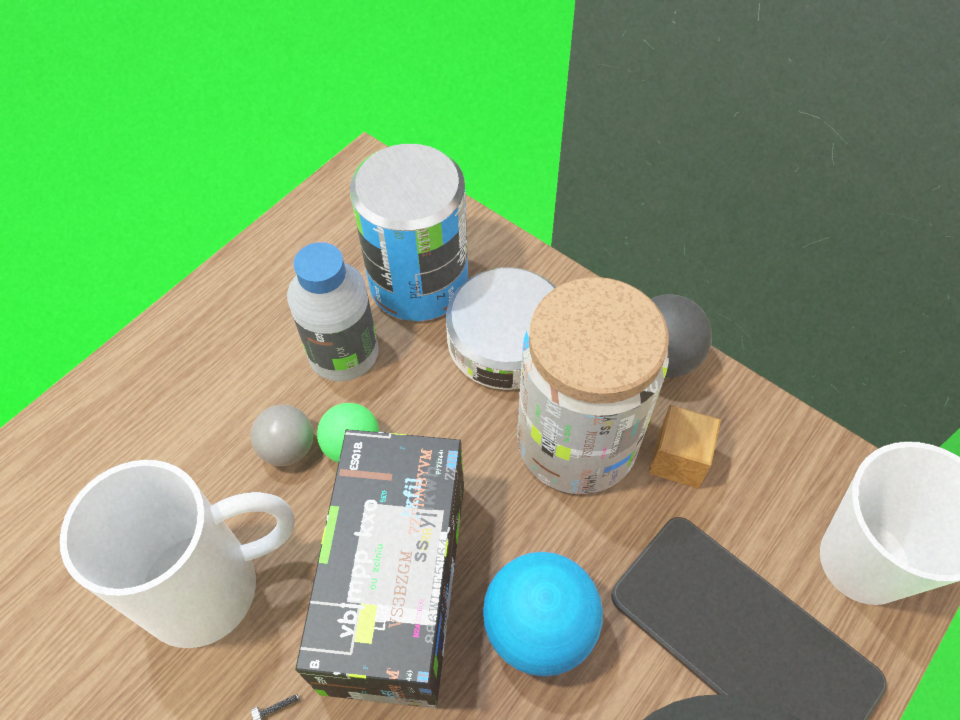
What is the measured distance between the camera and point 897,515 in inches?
20.30

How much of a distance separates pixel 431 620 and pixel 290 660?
0.11 m

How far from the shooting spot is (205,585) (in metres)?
0.45

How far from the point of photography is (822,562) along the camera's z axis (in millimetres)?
520

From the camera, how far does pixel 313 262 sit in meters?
0.52

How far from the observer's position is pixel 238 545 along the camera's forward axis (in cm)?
49.4

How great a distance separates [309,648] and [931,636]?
35.9cm

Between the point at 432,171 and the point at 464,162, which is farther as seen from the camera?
the point at 464,162

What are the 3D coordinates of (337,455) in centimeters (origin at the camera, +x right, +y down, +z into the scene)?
(-9.0, 6.0, 53.5)

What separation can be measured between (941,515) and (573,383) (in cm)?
23.6

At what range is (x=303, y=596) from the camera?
51.5 centimetres

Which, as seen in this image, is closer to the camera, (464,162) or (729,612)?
(729,612)

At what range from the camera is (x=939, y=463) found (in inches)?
18.53

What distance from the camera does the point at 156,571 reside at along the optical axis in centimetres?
52.0

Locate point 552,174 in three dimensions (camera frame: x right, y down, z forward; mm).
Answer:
(139, -356, 1629)

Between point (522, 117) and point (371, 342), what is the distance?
1236 millimetres
